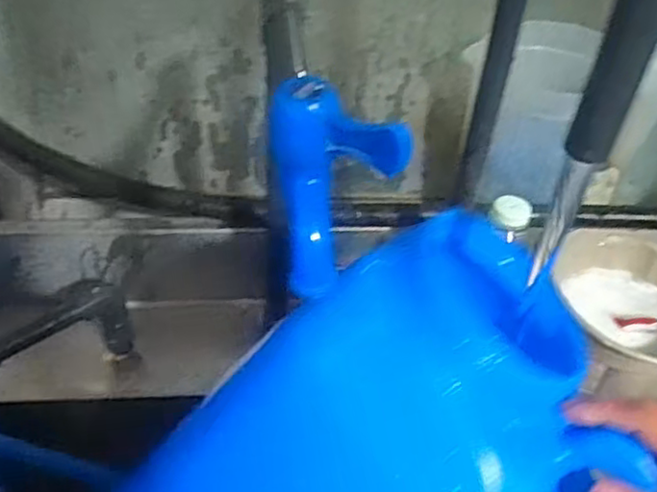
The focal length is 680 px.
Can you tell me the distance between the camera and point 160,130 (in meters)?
0.746

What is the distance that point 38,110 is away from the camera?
713 mm

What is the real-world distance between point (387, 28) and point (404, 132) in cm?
47.1

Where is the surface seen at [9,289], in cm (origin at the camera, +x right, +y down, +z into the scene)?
(-31.4, 4.3, 67.2)

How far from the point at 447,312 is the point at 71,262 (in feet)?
1.514

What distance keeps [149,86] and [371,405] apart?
19.73 inches

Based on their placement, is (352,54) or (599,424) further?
(352,54)

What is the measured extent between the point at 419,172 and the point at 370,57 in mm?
158

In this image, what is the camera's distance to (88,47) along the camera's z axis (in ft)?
2.219

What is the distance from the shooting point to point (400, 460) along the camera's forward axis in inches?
12.36

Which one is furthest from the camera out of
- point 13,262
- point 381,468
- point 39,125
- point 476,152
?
point 39,125

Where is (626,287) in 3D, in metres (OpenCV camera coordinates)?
(0.307, 0.043, 0.703)

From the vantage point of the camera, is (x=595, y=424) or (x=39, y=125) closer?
(x=595, y=424)

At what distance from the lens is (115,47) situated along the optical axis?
0.678 metres

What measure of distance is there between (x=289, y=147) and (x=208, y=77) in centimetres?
46.2

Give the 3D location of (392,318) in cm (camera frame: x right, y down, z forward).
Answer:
(3.1, 3.5, 32.6)

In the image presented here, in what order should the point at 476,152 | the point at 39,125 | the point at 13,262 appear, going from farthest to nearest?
the point at 39,125
the point at 13,262
the point at 476,152

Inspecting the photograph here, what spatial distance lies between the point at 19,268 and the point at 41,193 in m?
0.162

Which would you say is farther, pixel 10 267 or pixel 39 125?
pixel 39 125

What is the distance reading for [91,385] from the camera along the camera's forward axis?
2.147 feet

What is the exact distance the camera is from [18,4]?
2.120 ft

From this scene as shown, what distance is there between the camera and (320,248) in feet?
0.941

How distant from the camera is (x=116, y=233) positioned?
64.2 cm
